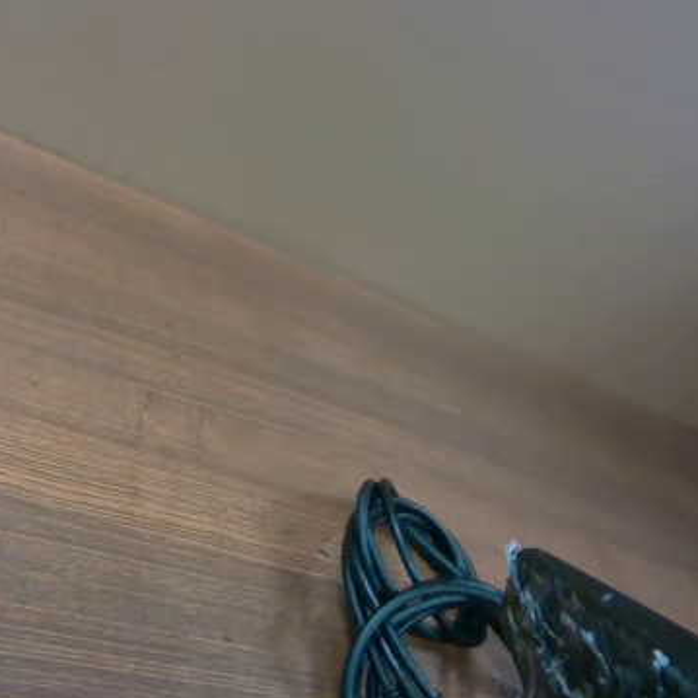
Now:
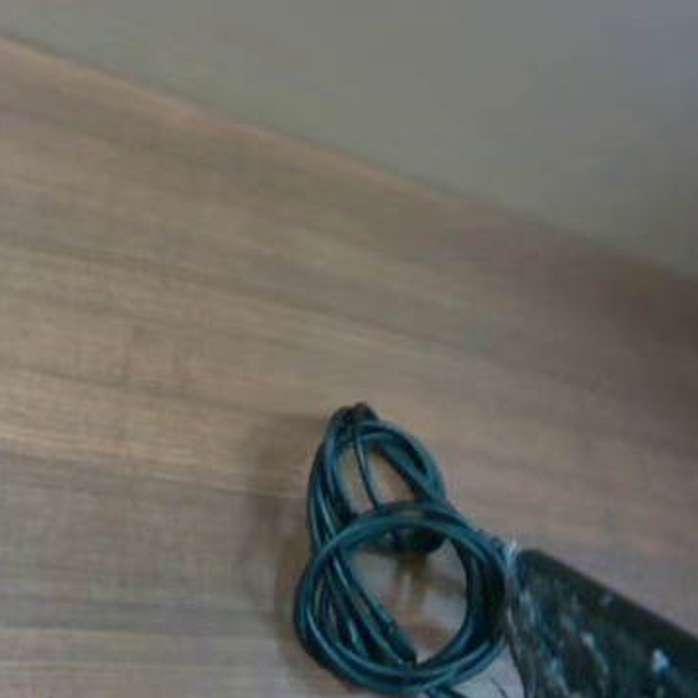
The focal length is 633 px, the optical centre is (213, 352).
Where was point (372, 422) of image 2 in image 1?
[400, 501]
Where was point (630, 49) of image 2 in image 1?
[588, 190]
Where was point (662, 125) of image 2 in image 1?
[619, 261]
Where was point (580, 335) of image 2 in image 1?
[573, 450]
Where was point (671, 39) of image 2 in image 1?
[621, 185]
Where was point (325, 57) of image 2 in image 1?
[319, 179]
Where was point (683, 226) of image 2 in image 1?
[646, 359]
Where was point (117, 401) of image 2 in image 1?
[130, 459]
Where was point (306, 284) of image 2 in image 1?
[311, 375]
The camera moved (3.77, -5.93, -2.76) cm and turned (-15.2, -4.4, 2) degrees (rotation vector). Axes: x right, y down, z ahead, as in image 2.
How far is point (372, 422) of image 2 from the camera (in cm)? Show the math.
Same point in image 1: (400, 501)
Lens distortion: small
Corrected for the turn = (400, 501) rotated by (15.2, 4.4, -2) degrees = (451, 325)
Parallax in y = 325 − 422 = -97 px
Pixels from centre = 325 − 352 = -27 px
Depth = (focal length × move down − pixels from centre × move ahead) / parallax = (633 × (-5.93) − (-27) × (-2.76)) / (-97) = (-3753.69 − 74.52) / (-97) = -3828.21 / (-97) = 39.5 cm
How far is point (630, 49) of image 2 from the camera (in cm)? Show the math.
Same point in image 1: (588, 190)
Lens distortion: too large to triangulate
Estimated depth ≈ 56.2 cm
